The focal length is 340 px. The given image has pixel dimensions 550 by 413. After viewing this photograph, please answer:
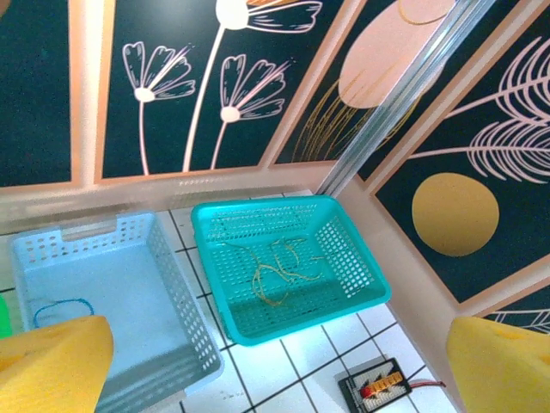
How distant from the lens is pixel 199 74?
479 millimetres

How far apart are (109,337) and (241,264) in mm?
595

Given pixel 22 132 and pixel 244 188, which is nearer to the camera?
pixel 22 132

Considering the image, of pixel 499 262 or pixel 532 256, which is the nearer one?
pixel 532 256

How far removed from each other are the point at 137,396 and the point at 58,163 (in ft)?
1.15

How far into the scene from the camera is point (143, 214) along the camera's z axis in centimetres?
56.9

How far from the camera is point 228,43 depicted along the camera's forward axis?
0.46 meters

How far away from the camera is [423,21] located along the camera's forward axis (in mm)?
606

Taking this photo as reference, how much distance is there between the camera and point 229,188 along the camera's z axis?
0.75m

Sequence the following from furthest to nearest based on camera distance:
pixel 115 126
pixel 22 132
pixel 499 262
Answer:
pixel 499 262
pixel 115 126
pixel 22 132

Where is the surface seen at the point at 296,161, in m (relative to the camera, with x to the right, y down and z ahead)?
(0.052, -0.108, 0.785)

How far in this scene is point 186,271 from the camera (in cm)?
63.2

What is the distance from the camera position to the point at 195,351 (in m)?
0.53

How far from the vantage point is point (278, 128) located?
660 mm

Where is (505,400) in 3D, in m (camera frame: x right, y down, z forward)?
(0.050, 0.041, 0.072)

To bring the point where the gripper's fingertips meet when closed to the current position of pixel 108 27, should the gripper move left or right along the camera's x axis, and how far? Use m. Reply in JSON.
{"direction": "left", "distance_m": 0.185}

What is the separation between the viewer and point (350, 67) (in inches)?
24.26

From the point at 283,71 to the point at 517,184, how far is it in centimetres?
46.3

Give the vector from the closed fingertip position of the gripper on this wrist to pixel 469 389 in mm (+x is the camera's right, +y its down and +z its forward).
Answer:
(48, 11, -9)

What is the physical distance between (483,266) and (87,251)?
73.8cm

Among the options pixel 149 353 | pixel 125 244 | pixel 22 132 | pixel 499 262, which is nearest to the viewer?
pixel 22 132

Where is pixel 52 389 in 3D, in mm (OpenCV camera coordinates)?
(-47, 38, 71)

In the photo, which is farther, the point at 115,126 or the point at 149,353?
the point at 149,353

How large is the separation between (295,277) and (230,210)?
20.6 cm

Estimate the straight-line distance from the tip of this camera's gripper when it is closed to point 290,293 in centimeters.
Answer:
61.3

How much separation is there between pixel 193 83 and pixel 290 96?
0.610 feet

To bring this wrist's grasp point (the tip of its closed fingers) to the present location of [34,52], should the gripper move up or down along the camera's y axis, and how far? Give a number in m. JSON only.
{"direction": "up", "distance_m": 0.201}
